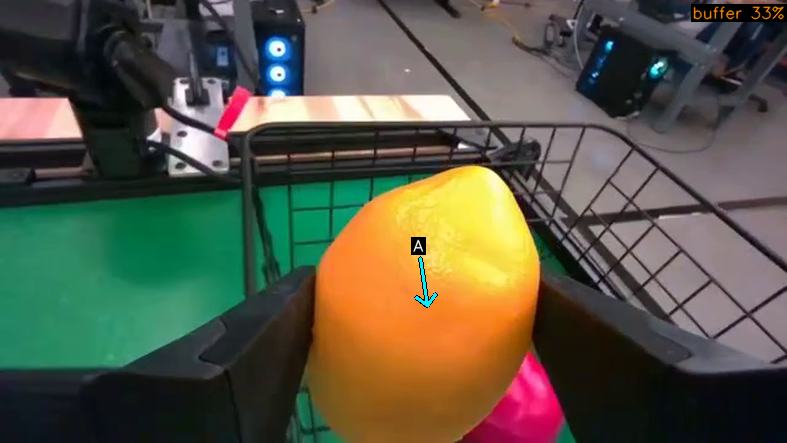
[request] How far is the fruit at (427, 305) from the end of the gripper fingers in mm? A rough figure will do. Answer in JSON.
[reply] {"result_mm": 23}
